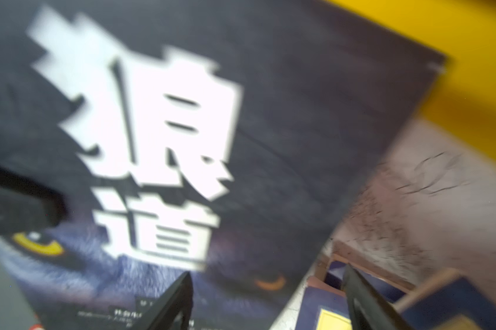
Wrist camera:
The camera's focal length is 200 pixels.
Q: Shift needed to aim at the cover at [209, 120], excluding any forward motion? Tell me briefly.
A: Adjust 0.7 inches left and 2.8 inches up.
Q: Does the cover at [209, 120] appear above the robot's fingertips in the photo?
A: Yes.
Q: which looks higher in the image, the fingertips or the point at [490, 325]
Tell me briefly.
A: In the image, the fingertips appear higher than the point at [490, 325].
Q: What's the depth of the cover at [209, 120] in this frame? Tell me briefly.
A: About 2.5 inches from the camera.
